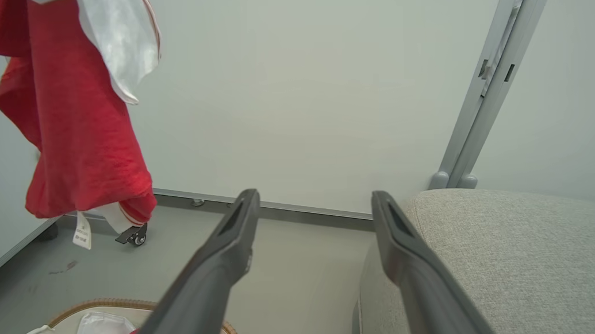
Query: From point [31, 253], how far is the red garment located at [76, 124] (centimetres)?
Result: 75.6 cm
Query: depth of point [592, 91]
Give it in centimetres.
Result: 55.0 cm
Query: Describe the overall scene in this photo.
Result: A gripper points toward plain white partition panels standing above a grey floor. Red and white cloth hangs at the upper left, above part of a round-rimmed container holding more cloth. A rounded, light grey-beige piece of furniture fills the lower right.
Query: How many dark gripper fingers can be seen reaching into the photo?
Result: Two gripper fingers can be seen.
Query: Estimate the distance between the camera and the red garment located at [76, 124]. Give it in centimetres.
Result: 18.0 cm
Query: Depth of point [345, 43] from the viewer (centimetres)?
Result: 57.4 cm
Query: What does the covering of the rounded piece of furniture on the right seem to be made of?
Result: It seems to be covered in woven fabric.
